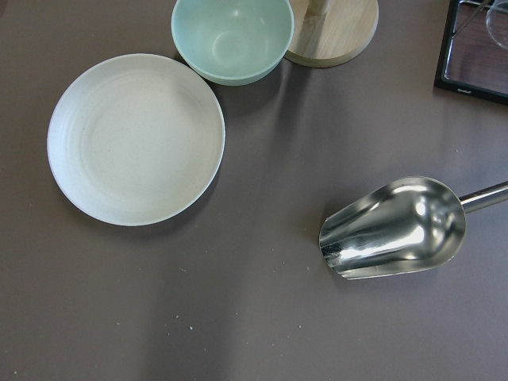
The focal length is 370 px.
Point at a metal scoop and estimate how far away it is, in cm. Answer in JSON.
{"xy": [405, 228], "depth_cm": 39.3}
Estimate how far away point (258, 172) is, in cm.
43.1
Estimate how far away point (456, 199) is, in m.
0.380
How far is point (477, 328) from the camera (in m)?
0.401
